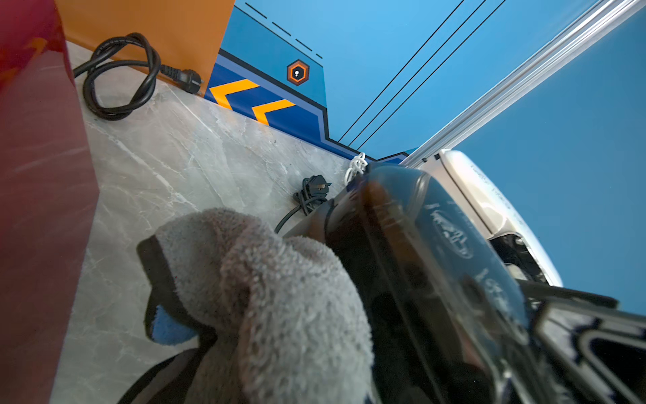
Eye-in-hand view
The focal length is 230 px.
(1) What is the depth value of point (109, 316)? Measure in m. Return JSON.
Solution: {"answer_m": 0.196}
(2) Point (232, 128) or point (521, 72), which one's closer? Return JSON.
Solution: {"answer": "point (232, 128)"}
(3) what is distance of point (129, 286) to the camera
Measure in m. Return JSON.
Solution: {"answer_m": 0.214}
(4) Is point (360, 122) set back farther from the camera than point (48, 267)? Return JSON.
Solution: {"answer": true}
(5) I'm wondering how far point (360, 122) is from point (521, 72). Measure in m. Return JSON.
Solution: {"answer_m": 0.384}
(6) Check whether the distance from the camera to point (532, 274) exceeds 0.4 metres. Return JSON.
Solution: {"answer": false}
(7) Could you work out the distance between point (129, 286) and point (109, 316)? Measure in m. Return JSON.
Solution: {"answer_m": 0.026}
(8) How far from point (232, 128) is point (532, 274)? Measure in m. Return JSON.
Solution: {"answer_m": 0.455}
